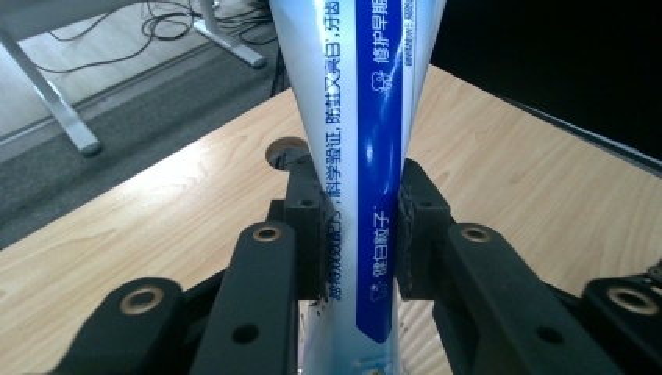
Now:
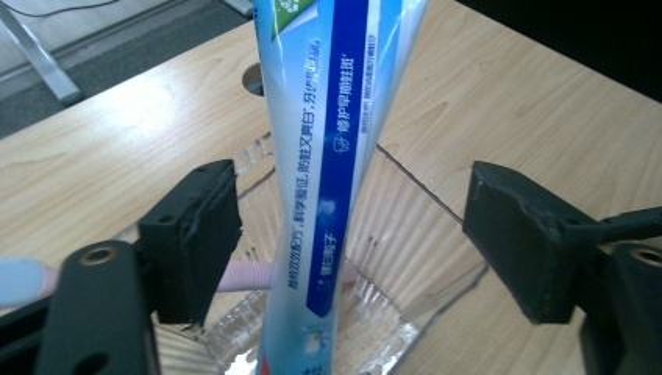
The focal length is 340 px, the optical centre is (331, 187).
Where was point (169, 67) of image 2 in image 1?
[201, 146]
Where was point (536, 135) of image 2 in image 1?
[529, 201]
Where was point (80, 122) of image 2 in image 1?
[126, 200]
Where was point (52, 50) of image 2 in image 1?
[73, 103]
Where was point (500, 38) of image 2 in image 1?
[492, 108]
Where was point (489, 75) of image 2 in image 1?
[484, 145]
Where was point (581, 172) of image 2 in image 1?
[571, 236]
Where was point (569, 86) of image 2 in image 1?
[556, 153]
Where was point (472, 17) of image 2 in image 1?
[466, 89]
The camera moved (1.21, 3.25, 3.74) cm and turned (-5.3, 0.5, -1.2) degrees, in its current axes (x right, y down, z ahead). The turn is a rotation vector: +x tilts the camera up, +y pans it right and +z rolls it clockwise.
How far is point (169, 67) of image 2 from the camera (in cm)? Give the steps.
Match in image 1: (201, 146)
Lens distortion: small
Without the rotation = (201, 146) rotated by (5.3, -0.5, 1.2) degrees = (197, 111)
Disparity in y = 111 - 67 = 44 px
Pixels from centre = 111 - 187 = -76 px
Depth = (focal length × move down - pixels from centre × move ahead) / disparity = (340 × 3.25 - (-76) × 3.74) / 44 = (1105 - (-284.24)) / 44 = 1389.24 / 44 = 31.6 cm
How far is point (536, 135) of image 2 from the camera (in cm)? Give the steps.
Match in image 1: (529, 201)
Lens distortion: small
Without the rotation = (529, 201) rotated by (5.3, -0.5, 1.2) degrees = (525, 174)
Disparity in y = 174 - 135 = 39 px
Pixels from centre = 174 - 187 = -13 px
Depth = (focal length × move down - pixels from centre × move ahead) / disparity = (340 × 3.25 - (-13) × 3.74) / 39 = (1105 - (-48.62)) / 39 = 1153.62 / 39 = 29.6 cm
